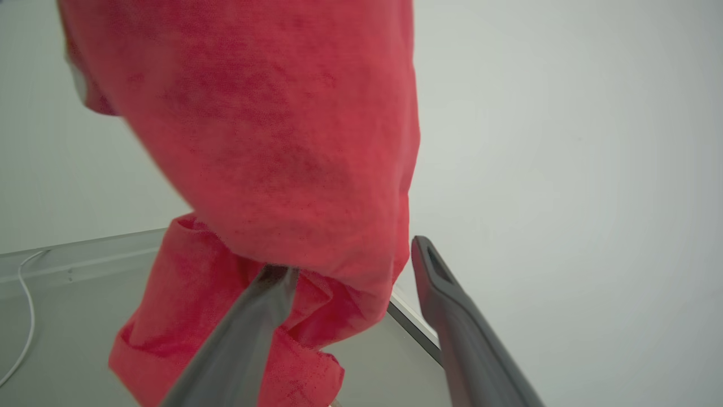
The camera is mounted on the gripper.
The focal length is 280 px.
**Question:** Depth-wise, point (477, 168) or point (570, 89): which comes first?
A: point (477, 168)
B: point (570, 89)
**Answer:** B: point (570, 89)

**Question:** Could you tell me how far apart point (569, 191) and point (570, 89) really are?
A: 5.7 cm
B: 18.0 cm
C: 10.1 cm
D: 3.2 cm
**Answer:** B: 18.0 cm

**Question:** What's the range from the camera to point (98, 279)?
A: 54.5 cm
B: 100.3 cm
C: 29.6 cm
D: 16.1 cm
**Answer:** A: 54.5 cm

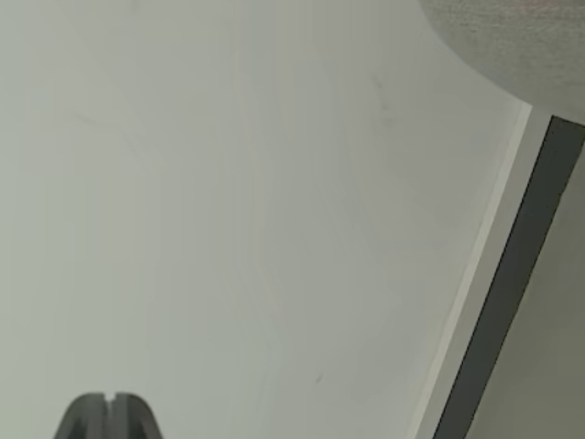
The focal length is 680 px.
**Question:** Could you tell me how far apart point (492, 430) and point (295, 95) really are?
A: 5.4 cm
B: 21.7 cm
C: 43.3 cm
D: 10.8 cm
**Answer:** C: 43.3 cm

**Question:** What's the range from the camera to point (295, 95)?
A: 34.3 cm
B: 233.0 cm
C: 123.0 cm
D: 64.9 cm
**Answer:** D: 64.9 cm

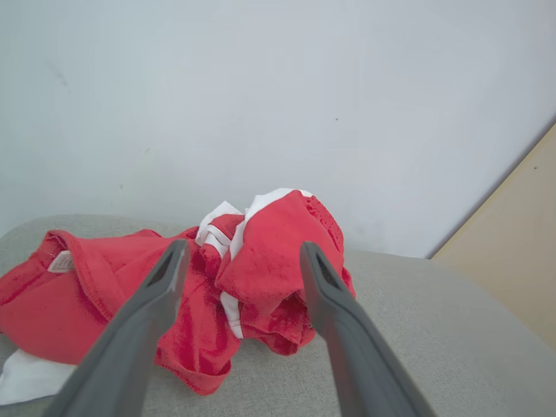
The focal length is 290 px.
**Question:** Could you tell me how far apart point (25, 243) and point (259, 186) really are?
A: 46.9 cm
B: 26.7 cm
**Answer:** A: 46.9 cm

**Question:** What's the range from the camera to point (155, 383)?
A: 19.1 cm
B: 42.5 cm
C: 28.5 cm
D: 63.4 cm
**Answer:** A: 19.1 cm

